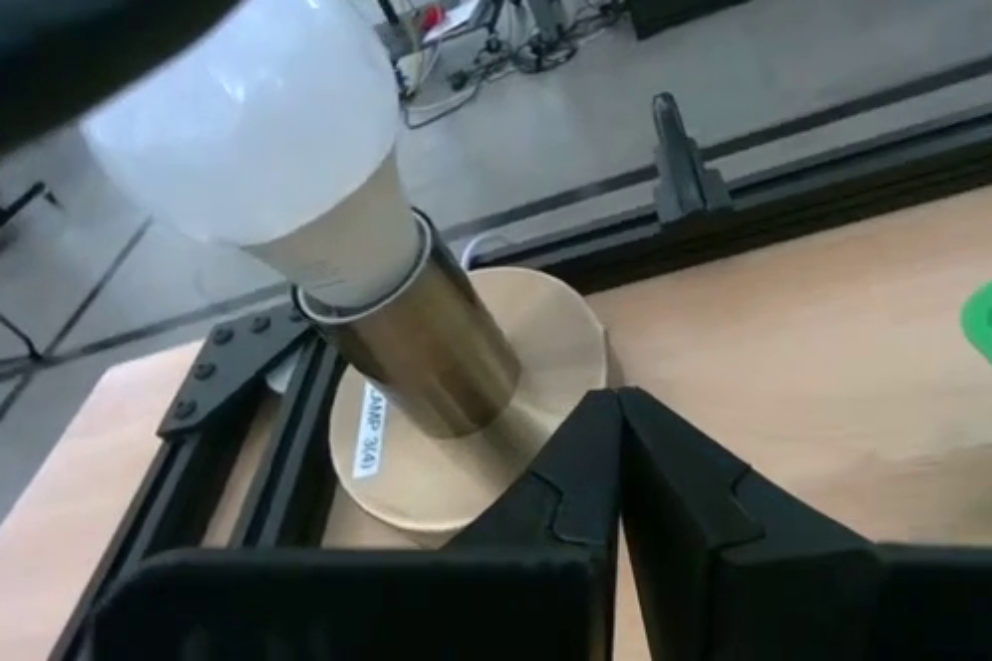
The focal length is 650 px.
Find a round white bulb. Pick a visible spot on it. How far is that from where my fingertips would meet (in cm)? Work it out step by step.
Where the fingertips would meet: at (621, 421), depth ≈ 11.0 cm
Round white bulb: at (242, 142), depth ≈ 11.1 cm
Forward = object depth − fingertip depth = 11.1 − 11.0 = 0.1 cm
Right of the fingertips ≈ -6.5 cm
Down from the fingertips ≈ -4.8 cm
Straight-line distance = √(forward² + right² + down²) = √(0.1² + (-6.5)² + (-4.8)²) = 8.1 cm
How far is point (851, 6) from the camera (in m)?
2.053
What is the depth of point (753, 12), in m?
2.273
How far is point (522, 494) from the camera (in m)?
0.069
